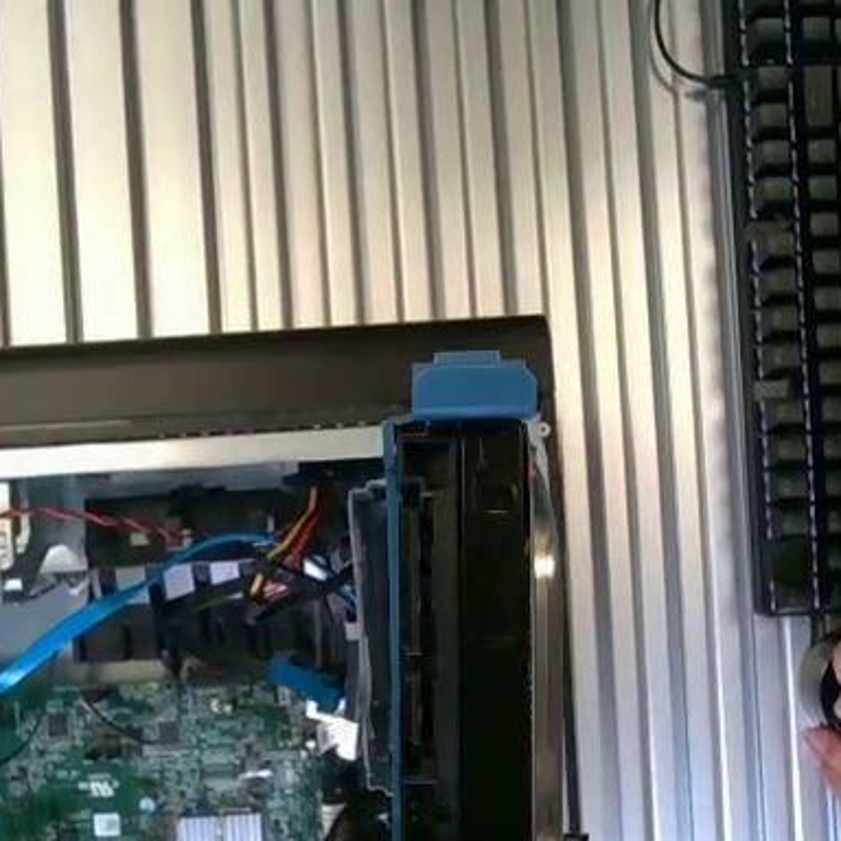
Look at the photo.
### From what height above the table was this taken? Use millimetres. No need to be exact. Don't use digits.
Four hundred seventy-nine millimetres.

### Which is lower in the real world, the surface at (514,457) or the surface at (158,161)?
The surface at (158,161).

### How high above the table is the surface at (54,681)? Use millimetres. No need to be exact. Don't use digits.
Twenty-two millimetres.

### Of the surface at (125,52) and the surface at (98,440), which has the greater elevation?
The surface at (98,440).

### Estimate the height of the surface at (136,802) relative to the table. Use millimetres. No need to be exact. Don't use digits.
Twenty-two millimetres.

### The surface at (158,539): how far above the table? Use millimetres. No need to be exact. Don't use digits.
One hundred five millimetres.

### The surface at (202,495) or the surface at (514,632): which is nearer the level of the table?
The surface at (202,495).

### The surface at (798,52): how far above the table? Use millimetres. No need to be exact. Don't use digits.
Thirty-two millimetres.

